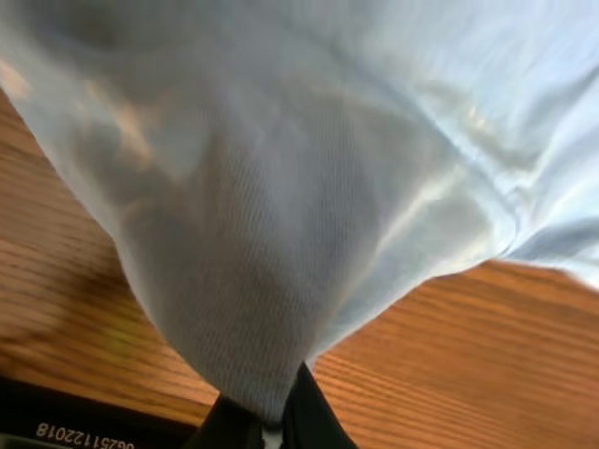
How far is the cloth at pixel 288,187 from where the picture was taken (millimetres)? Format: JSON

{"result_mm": 138}

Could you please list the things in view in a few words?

Pale fabric, wooden surface, black gripper tips, dark strip with printed digits

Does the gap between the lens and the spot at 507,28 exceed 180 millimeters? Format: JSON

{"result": false}

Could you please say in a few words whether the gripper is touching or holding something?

Yes, it appears so

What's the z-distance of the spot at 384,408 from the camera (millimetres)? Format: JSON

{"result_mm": 236}

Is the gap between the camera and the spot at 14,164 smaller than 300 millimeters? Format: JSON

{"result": true}

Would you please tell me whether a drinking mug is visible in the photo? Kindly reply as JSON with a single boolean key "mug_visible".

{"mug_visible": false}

